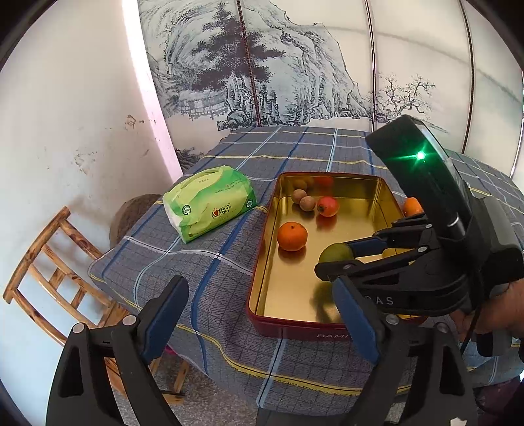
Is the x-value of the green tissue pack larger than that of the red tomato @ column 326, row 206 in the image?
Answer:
no
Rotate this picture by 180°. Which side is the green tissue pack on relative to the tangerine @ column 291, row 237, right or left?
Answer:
right
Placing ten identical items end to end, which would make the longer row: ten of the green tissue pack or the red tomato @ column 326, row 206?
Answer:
the green tissue pack
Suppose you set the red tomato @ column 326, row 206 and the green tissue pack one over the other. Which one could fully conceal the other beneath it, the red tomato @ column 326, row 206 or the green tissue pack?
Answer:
the green tissue pack
